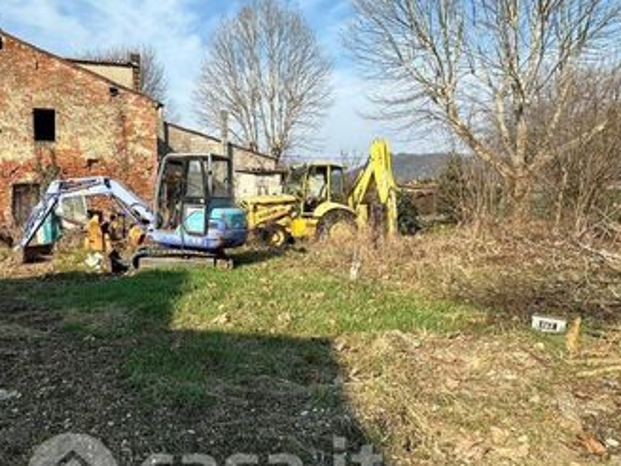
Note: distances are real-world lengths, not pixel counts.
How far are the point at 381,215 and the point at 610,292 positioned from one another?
6444mm

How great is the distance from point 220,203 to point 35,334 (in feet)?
16.5

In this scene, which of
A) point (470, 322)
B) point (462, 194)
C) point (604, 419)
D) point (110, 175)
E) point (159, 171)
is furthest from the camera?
point (110, 175)

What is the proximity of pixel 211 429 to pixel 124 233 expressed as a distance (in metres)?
9.10

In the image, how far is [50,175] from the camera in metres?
15.9

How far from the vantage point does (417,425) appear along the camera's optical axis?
409 cm

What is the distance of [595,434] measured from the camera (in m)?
4.07

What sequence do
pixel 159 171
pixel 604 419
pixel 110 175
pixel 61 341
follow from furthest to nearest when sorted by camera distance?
pixel 110 175
pixel 159 171
pixel 61 341
pixel 604 419

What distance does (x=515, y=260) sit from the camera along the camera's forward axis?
33.9 ft

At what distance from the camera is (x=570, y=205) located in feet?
45.0

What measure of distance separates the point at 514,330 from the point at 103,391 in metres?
4.37

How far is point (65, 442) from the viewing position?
11.2 feet

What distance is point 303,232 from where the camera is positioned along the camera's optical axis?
15.0 metres

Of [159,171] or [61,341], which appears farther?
[159,171]

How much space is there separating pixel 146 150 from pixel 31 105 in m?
3.83

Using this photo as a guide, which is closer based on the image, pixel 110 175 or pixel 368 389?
pixel 368 389

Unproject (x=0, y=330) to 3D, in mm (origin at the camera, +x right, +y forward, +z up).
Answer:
(-3653, 5916, -1153)

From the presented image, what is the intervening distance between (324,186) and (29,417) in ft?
41.8

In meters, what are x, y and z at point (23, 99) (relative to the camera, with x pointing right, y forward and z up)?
(-8.74, 15.51, 4.09)

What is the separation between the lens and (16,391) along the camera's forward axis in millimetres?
4192

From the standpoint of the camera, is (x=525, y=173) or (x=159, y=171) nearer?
(x=159, y=171)

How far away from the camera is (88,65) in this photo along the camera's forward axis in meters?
20.8

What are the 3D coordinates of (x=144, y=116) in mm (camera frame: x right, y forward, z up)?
(-5467, 17371, 3814)
